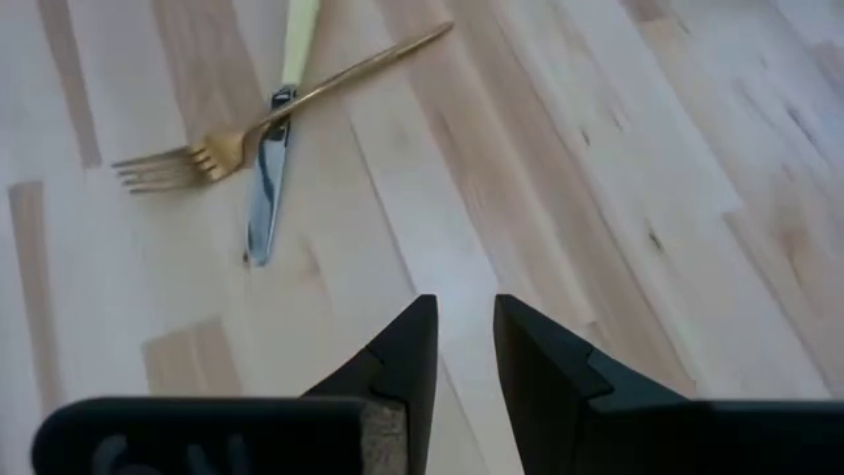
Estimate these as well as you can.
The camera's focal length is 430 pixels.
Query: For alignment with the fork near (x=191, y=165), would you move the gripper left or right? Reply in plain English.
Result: Easy: left.
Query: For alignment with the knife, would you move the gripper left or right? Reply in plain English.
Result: Easy: left.
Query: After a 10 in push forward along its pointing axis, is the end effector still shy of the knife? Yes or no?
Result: No
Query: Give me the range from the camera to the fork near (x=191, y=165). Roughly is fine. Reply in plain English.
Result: Roughly 9 in.
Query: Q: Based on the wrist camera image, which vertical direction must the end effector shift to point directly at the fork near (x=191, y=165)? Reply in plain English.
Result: Move the hand up.
